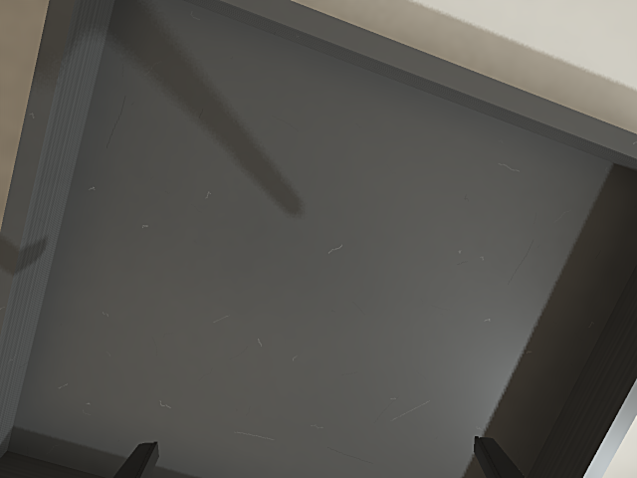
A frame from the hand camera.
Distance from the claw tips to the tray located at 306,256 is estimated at 8.2 cm.
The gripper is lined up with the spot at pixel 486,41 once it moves 7.0 cm to the right and 13.6 cm up.
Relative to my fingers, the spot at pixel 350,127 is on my right.
